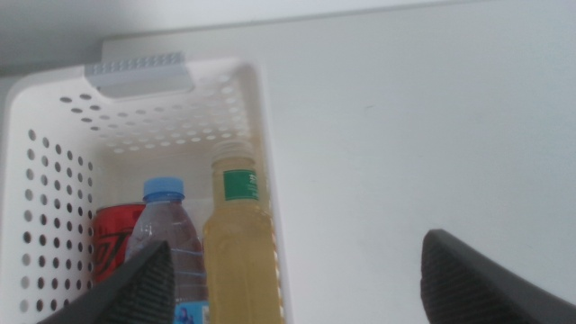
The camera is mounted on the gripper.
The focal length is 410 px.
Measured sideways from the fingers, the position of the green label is 4.4 centimetres left.
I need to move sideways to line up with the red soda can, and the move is 14.9 centimetres left.
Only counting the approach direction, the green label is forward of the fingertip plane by 21.2 centimetres.
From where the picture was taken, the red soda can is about 33.9 centimetres away.
